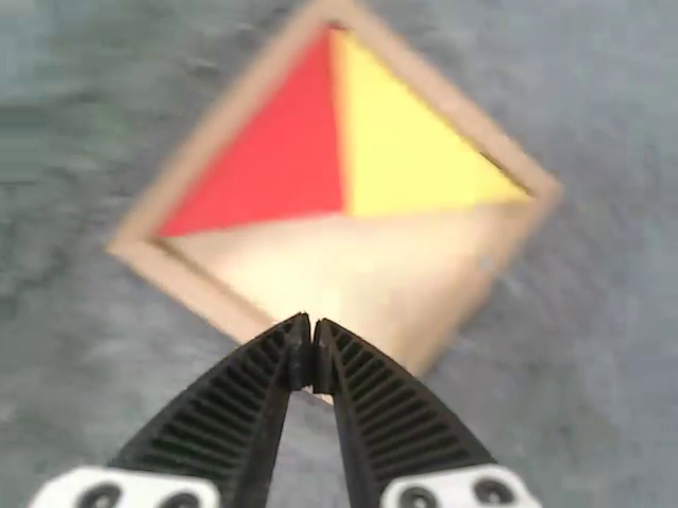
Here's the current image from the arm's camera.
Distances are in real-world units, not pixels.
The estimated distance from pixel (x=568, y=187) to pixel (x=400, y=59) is 9 centimetres.
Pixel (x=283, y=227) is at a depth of 18 centimetres.
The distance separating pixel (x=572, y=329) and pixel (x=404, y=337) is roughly 7 centimetres.
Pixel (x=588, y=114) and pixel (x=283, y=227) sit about 13 centimetres from each other.
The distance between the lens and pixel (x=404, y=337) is 19 centimetres.
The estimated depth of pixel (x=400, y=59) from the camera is 18 centimetres.
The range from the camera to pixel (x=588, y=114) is 20 centimetres.
